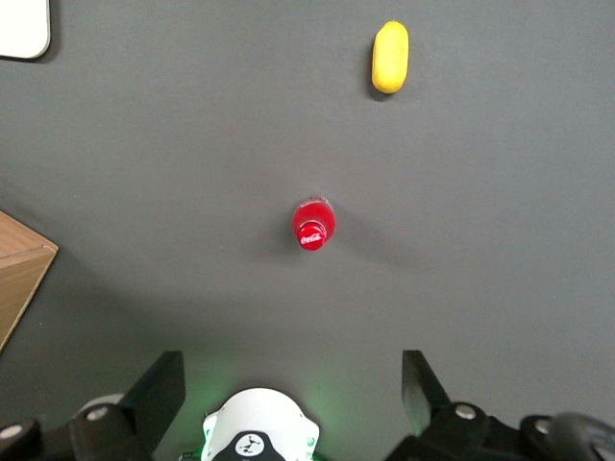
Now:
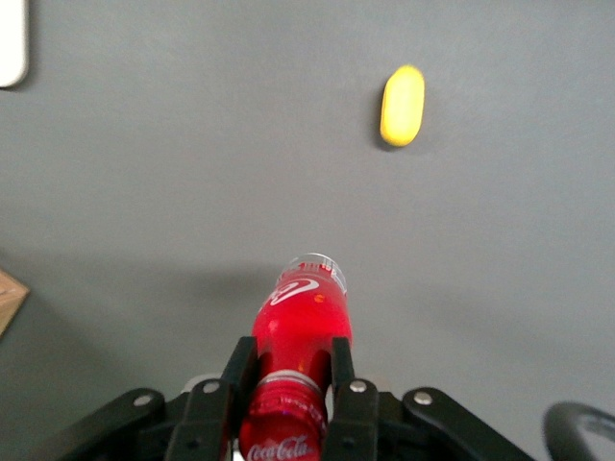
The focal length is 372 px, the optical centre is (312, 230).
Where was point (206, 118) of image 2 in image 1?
[215, 79]
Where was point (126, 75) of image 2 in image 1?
[141, 43]
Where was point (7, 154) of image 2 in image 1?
[35, 121]
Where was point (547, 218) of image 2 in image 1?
[524, 155]
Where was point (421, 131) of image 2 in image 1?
[407, 79]
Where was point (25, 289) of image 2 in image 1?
[55, 247]
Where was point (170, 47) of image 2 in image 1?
[180, 16]
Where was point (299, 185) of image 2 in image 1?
[302, 136]
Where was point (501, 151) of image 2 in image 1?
[479, 96]
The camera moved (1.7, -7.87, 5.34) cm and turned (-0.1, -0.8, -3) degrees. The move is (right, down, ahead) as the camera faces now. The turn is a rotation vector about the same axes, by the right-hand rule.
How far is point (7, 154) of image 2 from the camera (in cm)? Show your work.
In image 1: (35, 121)
Lens distortion: small
Corrected for the turn = (35, 121) rotated by (0.1, 0.8, 3) degrees = (49, 107)
Shift in y = 107 - 154 = -47 px
Pixels from centre = 107 - 230 = -123 px
Depth = (focal length × move down - pixels from centre × move ahead) / shift = (372 × (-7.87) - (-123) × 5.34) / (-47) = (-2927.64 - (-656.82)) / (-47) = -2270.82 / (-47) = 48.3 cm
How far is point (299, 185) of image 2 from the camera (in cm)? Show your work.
In image 1: (302, 136)
Lens distortion: small
Corrected for the turn = (302, 136) rotated by (0.1, 0.8, 3) degrees = (312, 135)
Shift in y = 135 - 185 = -50 px
Pixels from centre = 135 - 230 = -95 px
Depth = (focal length × move down - pixels from centre × move ahead) / shift = (372 × (-7.87) - (-95) × 5.34) / (-50) = (-2927.64 - (-507.3)) / (-50) = -2420.34 / (-50) = 48.4 cm
